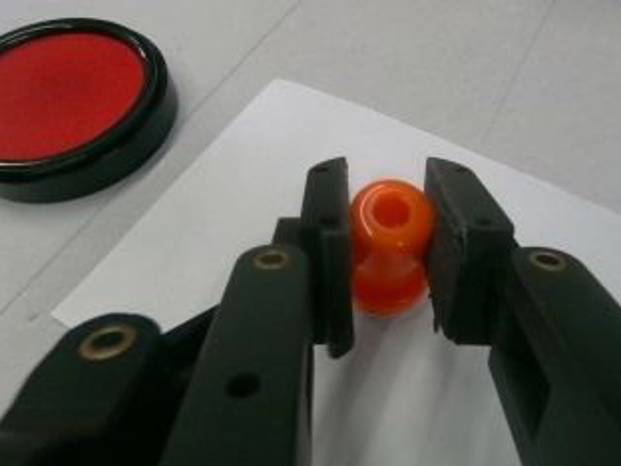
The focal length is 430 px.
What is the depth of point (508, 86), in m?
0.153
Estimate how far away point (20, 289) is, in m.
0.115
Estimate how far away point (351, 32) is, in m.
0.166
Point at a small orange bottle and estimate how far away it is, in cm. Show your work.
Location: (389, 208)
Opposite edges: (392, 180), (392, 315)
Size in the image = 315 - 180 = 135 px
True size ≈ 3.3 cm
Distance from the camera = focal length * true size / size in the image = 430 * 3.3 / 135 = 10.5 cm
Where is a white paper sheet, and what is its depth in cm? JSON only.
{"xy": [411, 423], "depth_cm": 10.0}
